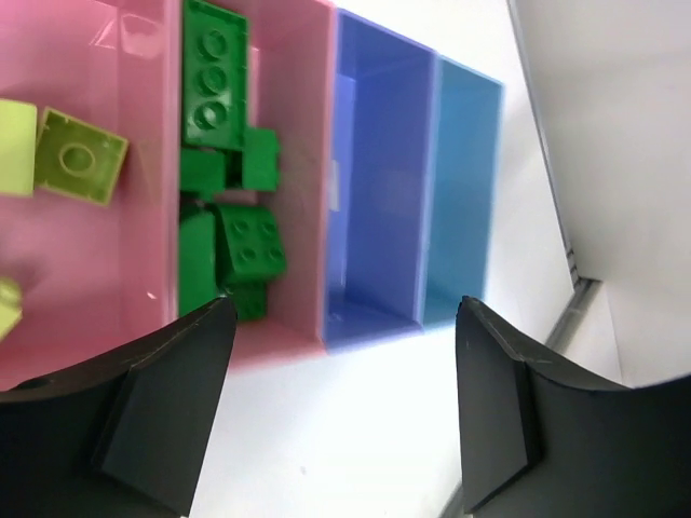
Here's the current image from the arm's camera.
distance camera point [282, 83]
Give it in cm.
The camera is 22.4 cm from point [282, 83].

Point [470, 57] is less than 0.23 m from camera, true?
No

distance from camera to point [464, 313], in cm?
Estimated at 13.3 cm.

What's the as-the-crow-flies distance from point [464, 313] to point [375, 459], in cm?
27.2 cm

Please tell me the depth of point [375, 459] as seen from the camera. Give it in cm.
Maybe 35.8 cm.

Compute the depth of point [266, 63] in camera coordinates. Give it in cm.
Looks like 23.5 cm.

